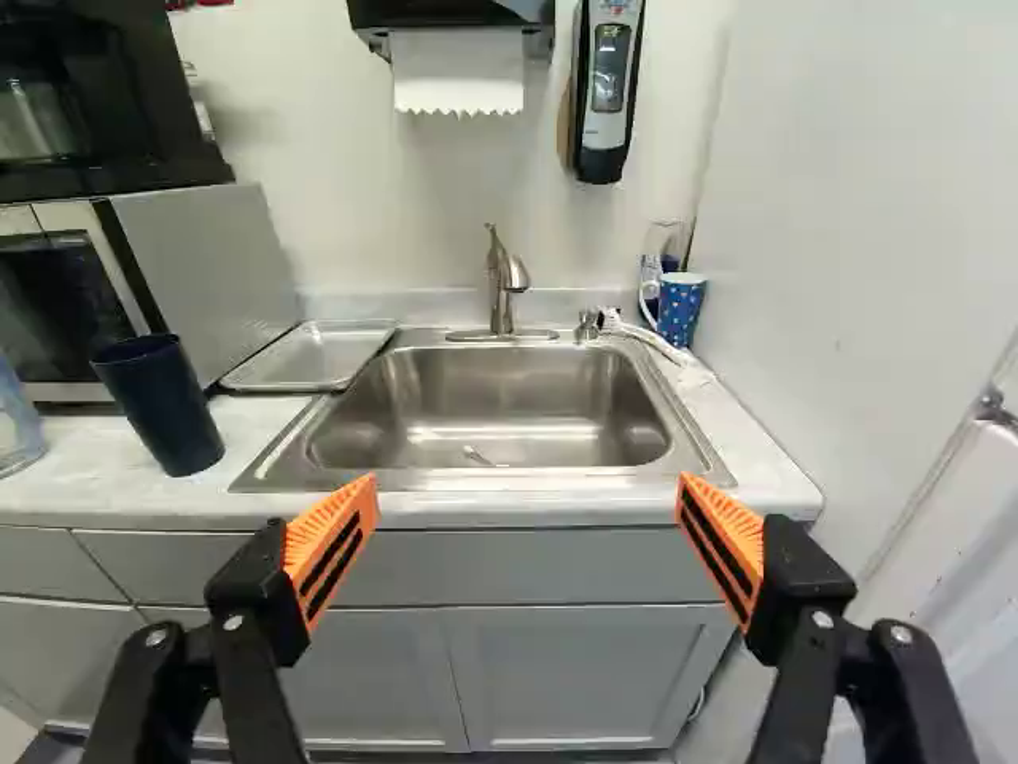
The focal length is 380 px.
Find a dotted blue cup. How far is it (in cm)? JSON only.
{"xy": [681, 309], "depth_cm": 71.3}
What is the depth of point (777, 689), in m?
0.09
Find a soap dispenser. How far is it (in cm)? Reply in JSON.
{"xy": [608, 88], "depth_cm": 60.2}
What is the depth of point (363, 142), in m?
0.74
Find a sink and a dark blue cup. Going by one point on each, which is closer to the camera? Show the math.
Sink: pixel (493, 406), depth ~ 83.0 cm
Dark blue cup: pixel (159, 406), depth ~ 41.2 cm
Comparison: 41.2 < 83.0
Closer: dark blue cup
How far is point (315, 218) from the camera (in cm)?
80.7
